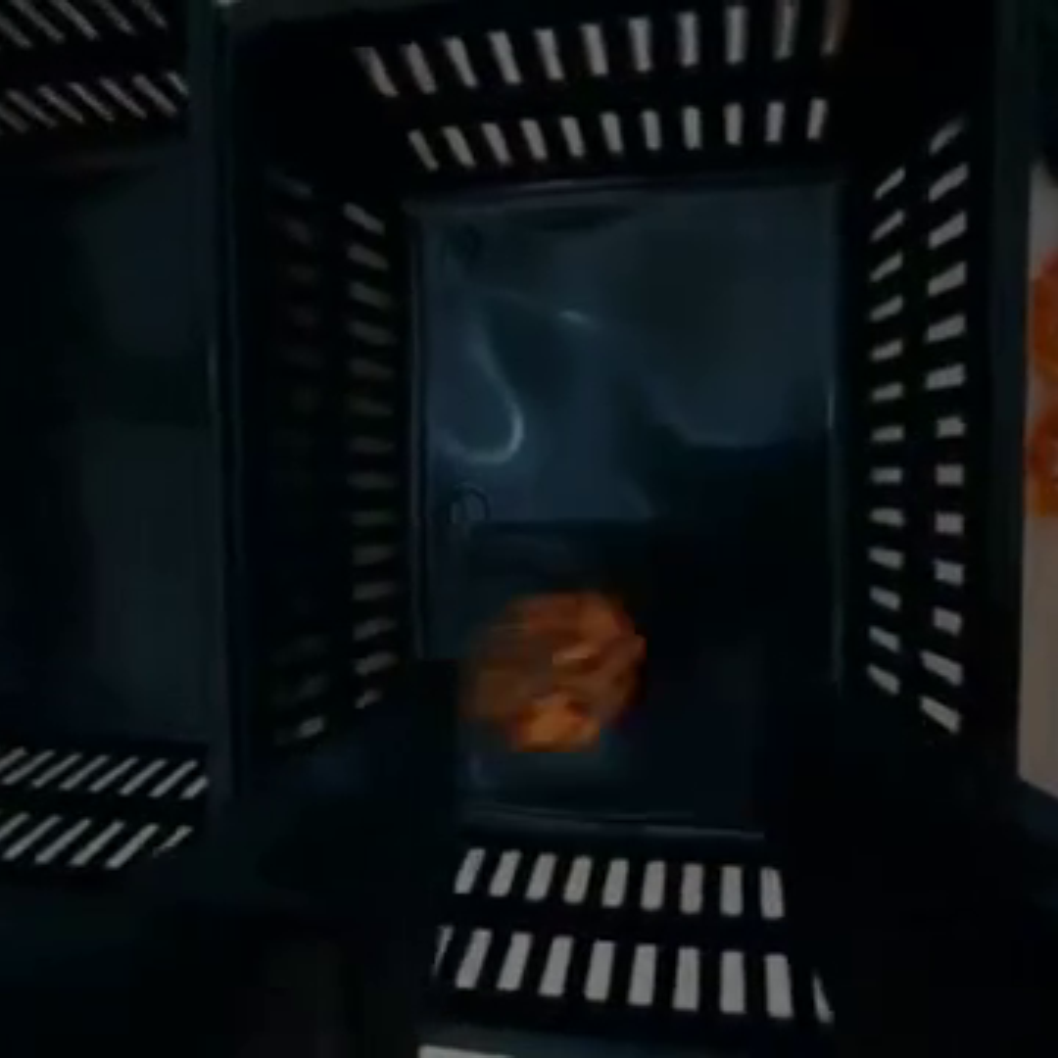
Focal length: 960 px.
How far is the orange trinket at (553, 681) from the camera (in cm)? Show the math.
Actual size ≈ 3.1 cm
Opposite edges: (553, 592), (553, 750)
Size in the image = 750 - 592 = 158 px
Distance from the camera = focal length · actual size / size in the image = 960 · 3.1 / 158 = 18.8 cm
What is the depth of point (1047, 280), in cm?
16.3
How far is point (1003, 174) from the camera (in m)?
0.12
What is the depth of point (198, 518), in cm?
20.4
